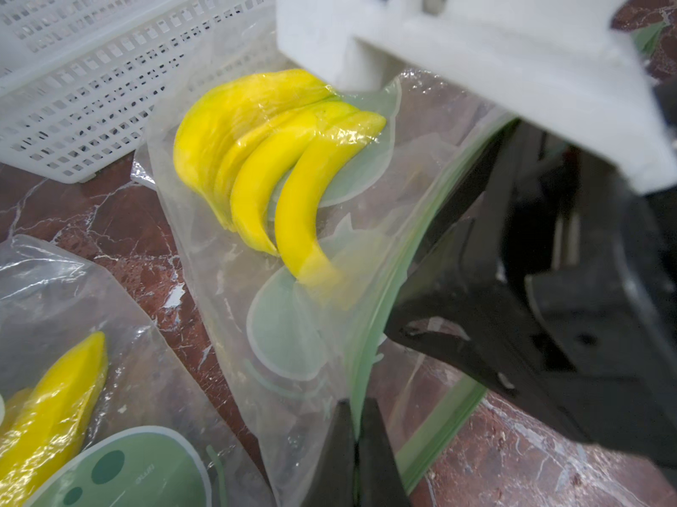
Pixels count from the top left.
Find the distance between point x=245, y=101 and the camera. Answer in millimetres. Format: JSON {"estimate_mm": 220}
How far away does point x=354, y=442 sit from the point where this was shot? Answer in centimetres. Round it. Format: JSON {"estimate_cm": 8}
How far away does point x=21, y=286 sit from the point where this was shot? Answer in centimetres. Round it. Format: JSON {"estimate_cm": 21}
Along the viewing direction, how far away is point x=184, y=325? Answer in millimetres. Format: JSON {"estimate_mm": 227}
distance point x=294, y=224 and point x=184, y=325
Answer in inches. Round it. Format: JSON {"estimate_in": 4}
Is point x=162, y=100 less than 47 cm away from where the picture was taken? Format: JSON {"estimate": true}
